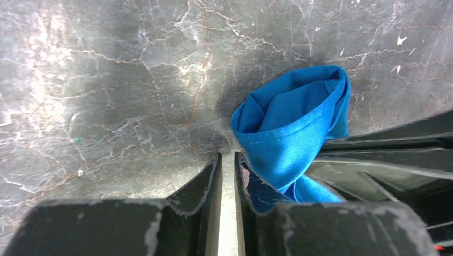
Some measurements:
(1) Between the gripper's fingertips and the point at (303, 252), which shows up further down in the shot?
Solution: the point at (303, 252)
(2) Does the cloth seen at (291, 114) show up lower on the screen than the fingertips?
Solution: no
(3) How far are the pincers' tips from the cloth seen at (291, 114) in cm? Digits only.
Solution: 5.0
